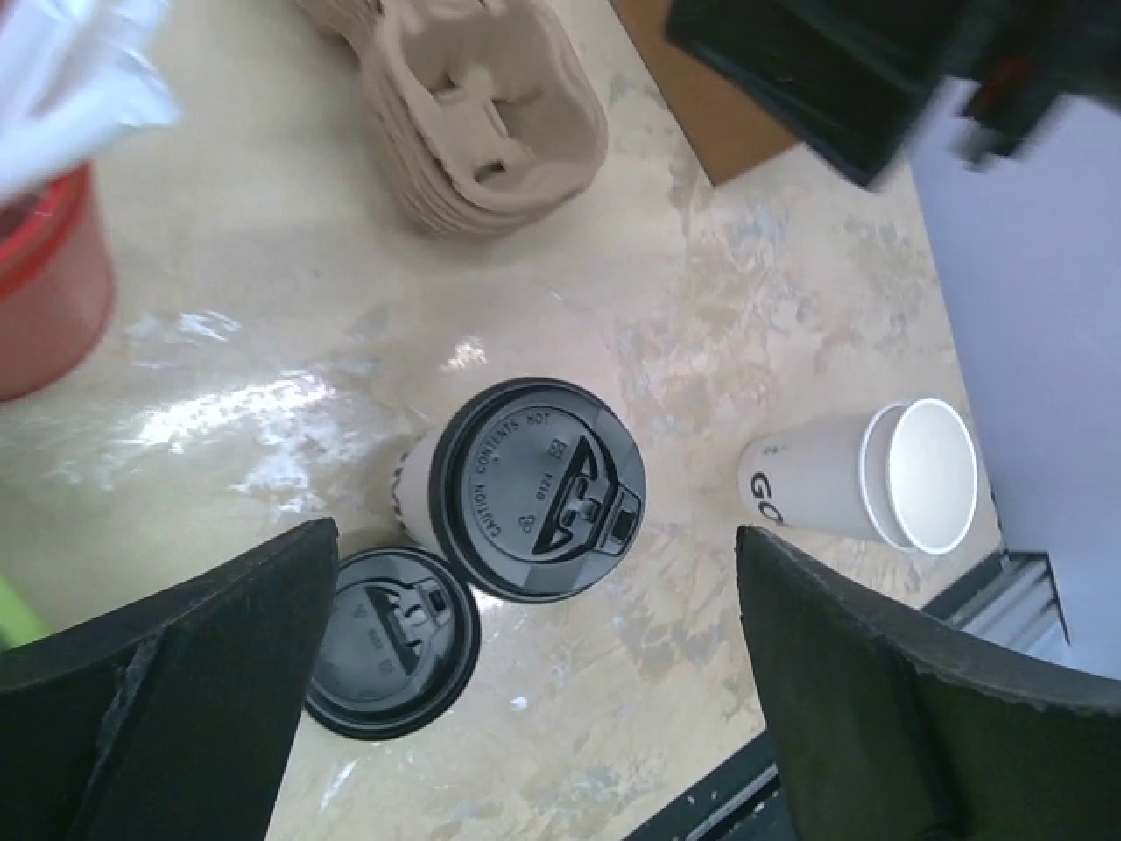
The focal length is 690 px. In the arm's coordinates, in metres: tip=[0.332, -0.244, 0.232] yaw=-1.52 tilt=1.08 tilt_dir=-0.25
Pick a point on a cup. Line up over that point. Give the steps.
Cup: at (885, 473)
Where the gripper would land: (331, 534)
Error right in the picture: about 0.263 m
Error up in the picture: about 0.034 m
Picture right, in the arm's axes = (cos(yaw), sin(yaw)) = (cos(-1.52), sin(-1.52)) = (0.051, -0.999)
Picture up, in the arm's axes = (-sin(yaw), cos(yaw)) = (0.999, 0.051)
Move = error right * picture right + error up * picture up = 0.263 * (0.051, -0.999) + 0.034 * (0.999, 0.051) = (0.047, -0.261) m
New position = tip + move = (0.332, -0.244) + (0.047, -0.261) = (0.379, -0.505) m
Length of the move = sqrt(0.047^2 + (-0.261)^2) = 0.265 m
Lined up already (within 0.02 m)? 0.265 >= 0.02, so no
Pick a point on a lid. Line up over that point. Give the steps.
Lid: at (538, 473)
Where the gripper would land: (331, 534)
Error right in the picture: about 0.052 m
Error up in the picture: about 0.023 m
Picture right, in the arm's axes = (cos(yaw), sin(yaw)) = (cos(-1.52), sin(-1.52)) = (0.051, -0.999)
Picture up, in the arm's axes = (-sin(yaw), cos(yaw)) = (0.999, 0.051)
Move = error right * picture right + error up * picture up = 0.052 * (0.051, -0.999) + 0.023 * (0.999, 0.051) = (0.026, -0.051) m
New position = tip + move = (0.332, -0.244) + (0.026, -0.051) = (0.358, -0.295) m
Length of the move = sqrt(0.026^2 + (-0.051)^2) = 0.057 m
Lined up already (within 0.02 m)? 0.057 >= 0.02, so no
